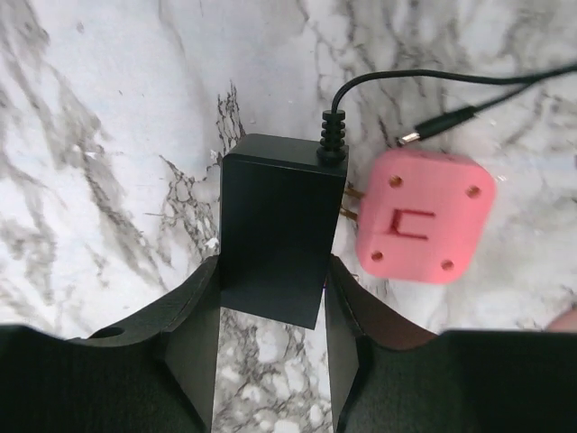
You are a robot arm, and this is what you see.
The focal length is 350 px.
Question: If tape were laid horizontally from the left edge of the picture, which would it reach using less tape, the black adapter plug or the pink square socket block at (424, 217)?
Options: the pink square socket block | the black adapter plug
Answer: the black adapter plug

Question: If a scanner read the photo column by column starting from the left, which would it reach first: the black adapter plug or the pink square socket block at (424, 217)?
Options: the black adapter plug | the pink square socket block
Answer: the black adapter plug

